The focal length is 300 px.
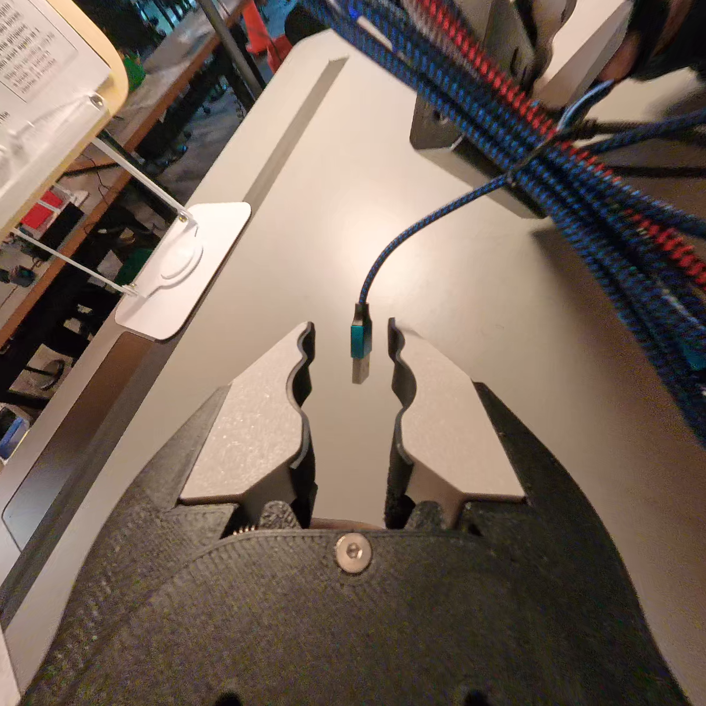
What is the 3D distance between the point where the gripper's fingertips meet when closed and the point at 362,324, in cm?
3.2

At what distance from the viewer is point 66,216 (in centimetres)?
120.1

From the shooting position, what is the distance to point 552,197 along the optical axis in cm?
7.9

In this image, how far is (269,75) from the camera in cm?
293.8

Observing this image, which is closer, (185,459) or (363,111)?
(185,459)

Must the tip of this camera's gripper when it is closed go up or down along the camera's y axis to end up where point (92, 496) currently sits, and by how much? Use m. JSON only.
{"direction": "down", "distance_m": 0.166}

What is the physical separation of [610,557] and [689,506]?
0.521 ft

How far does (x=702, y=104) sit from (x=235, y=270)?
17.99 inches

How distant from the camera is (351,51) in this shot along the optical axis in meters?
0.513

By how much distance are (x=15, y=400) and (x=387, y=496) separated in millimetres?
1972

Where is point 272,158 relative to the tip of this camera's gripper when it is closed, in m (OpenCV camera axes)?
(-0.127, -0.290, 0.312)

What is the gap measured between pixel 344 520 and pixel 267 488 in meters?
0.166

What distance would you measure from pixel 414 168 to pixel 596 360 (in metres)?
0.266

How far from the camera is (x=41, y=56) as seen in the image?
0.307 meters

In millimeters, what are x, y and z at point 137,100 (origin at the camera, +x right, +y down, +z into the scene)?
(-1095, -1283, 1504)

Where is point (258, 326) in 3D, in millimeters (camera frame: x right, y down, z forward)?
(-102, -28, 321)

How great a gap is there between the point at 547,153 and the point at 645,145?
0.886ft

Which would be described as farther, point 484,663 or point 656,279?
point 656,279

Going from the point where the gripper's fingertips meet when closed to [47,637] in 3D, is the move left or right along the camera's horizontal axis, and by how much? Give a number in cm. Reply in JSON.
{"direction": "left", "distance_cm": 26.7}

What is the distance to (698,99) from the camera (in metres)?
0.234

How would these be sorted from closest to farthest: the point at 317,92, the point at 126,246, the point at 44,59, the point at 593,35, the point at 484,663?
the point at 484,663 < the point at 593,35 < the point at 44,59 < the point at 317,92 < the point at 126,246

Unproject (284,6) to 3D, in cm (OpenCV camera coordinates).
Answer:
(-85.3, -430.8, 368.6)

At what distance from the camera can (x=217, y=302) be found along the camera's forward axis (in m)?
0.365

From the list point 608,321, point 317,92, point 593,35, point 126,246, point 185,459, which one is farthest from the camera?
point 126,246

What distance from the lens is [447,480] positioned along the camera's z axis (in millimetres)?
66

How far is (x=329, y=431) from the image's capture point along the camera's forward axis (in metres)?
0.239

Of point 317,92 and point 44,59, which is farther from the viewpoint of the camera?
point 317,92
